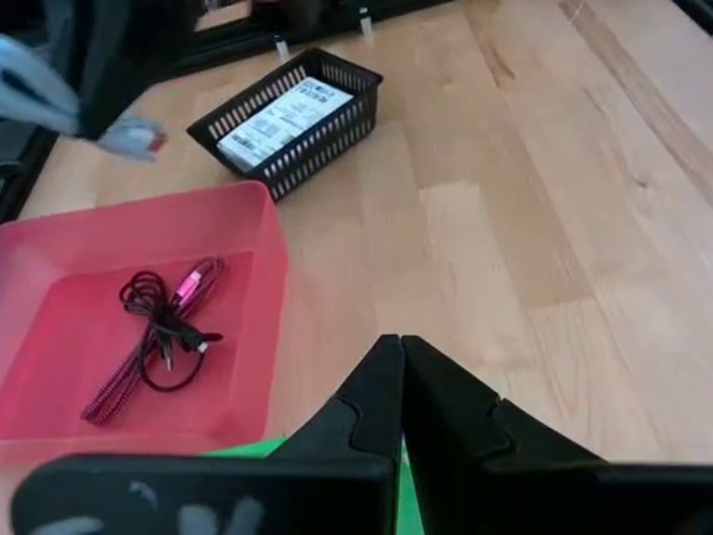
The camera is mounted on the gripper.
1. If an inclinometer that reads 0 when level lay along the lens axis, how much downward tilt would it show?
~51°
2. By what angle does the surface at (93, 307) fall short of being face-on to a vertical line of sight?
~1°
